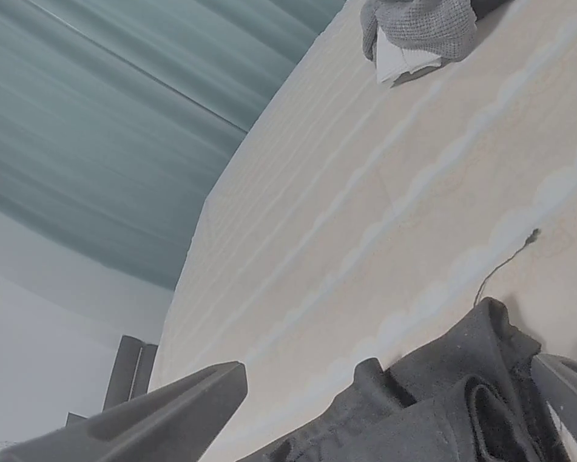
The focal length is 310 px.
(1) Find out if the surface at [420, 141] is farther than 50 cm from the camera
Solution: No
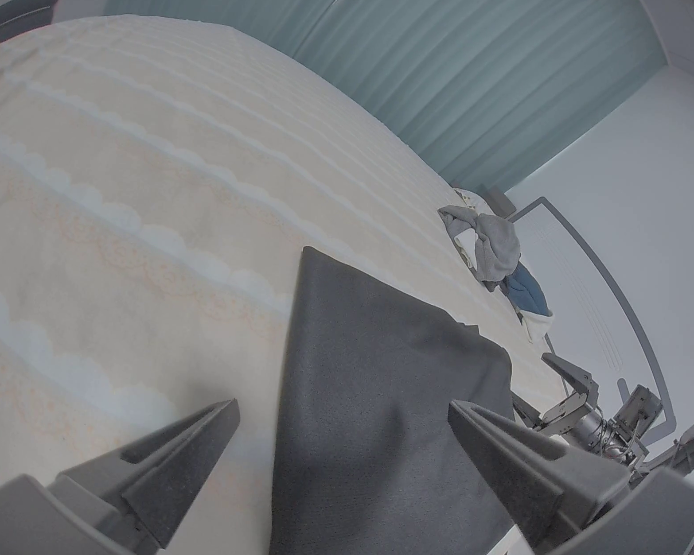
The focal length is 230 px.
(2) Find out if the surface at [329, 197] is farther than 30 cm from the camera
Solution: No
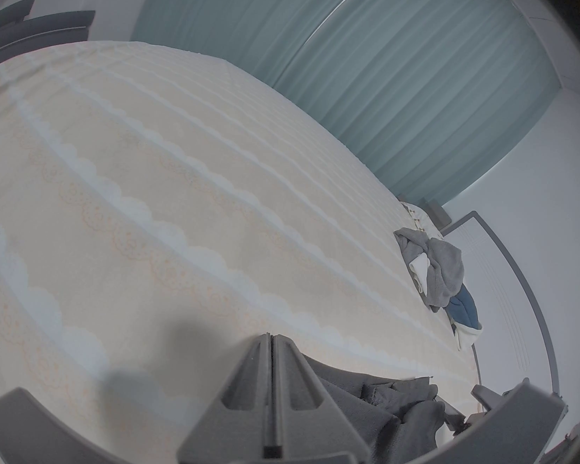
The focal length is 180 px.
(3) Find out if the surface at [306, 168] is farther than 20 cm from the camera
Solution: Yes
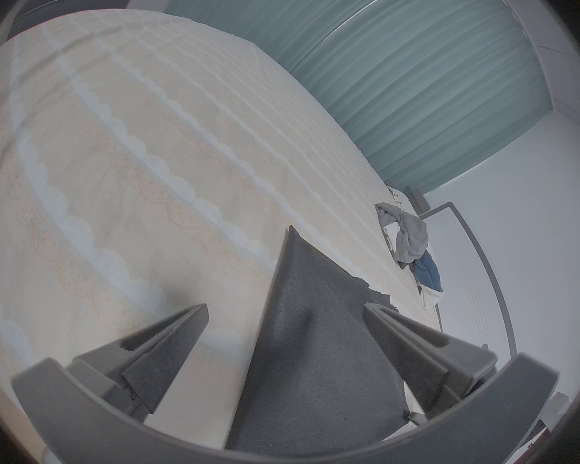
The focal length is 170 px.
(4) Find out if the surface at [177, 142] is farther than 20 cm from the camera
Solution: No
